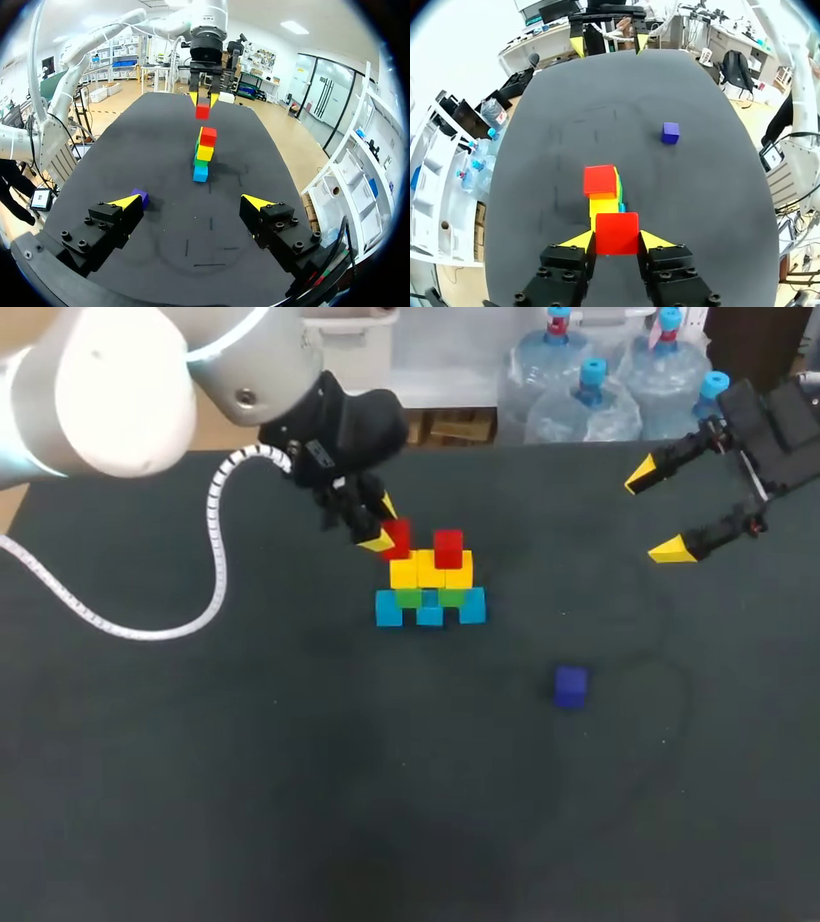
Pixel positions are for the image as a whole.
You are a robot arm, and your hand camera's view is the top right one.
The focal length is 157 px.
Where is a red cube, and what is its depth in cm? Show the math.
Location: (617, 231)
Edges: (595, 234), (638, 233)
Size in the image = sqrt((638 - 595)**2 + (234 - 233)**2) = 43 px
Real size ~ 3.0 cm
Distance = focal length * real size / size in the image = 157 * 3.0 / 43 = 11.0 cm
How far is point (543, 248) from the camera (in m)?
0.246
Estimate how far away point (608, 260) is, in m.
0.229
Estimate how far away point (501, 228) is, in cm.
26.9
